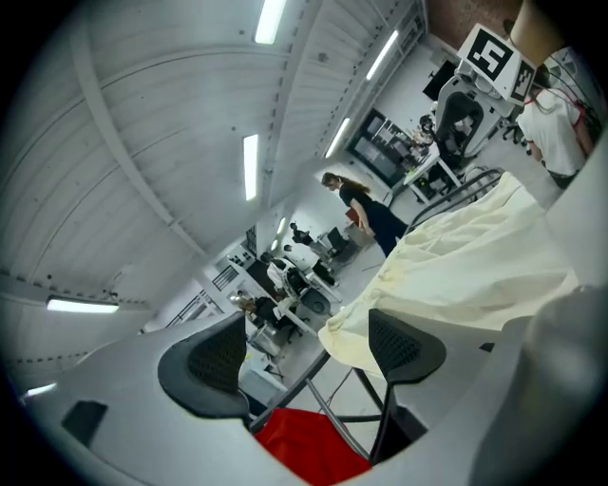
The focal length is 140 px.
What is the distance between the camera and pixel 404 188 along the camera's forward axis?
447.1 cm

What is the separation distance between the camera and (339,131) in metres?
2.847

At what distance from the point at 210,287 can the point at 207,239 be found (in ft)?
3.481

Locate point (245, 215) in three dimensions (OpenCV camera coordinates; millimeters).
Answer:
(-1617, -671, 3481)

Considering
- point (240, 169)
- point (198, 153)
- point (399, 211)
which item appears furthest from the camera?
point (399, 211)

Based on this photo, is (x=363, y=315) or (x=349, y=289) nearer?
(x=363, y=315)

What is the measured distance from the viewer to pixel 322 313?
1.929 m

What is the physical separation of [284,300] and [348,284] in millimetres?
1335

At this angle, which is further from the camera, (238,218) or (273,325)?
(238,218)

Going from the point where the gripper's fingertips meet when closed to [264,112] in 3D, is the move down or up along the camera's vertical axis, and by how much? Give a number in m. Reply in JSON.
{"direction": "up", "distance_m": 1.893}

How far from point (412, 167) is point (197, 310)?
14.309ft

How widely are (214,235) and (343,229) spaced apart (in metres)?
3.431

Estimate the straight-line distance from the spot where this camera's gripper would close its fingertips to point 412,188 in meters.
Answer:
2.218

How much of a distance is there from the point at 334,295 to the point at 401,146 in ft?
9.269

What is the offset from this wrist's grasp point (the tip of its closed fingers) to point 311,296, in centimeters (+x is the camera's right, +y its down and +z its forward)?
(2.5, 73.9, 190.3)

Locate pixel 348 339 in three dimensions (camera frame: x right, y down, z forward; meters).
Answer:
(0.093, 0.230, 0.297)

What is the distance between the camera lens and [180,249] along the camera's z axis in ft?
7.294

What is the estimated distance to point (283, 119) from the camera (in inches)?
68.22

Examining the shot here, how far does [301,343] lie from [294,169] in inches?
159.00

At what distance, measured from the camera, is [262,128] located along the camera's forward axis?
181.0 cm

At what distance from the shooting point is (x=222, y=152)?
1618 mm

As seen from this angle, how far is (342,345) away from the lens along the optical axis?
0.290 metres

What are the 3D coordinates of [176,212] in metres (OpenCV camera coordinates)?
(-1.929, -0.437, 1.641)

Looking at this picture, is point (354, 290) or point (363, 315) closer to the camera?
point (363, 315)

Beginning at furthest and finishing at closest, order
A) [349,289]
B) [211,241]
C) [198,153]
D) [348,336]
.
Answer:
[211,241], [349,289], [198,153], [348,336]

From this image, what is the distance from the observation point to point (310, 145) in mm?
3267

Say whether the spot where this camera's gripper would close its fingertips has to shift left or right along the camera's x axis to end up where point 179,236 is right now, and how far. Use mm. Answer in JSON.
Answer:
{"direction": "left", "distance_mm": 2240}
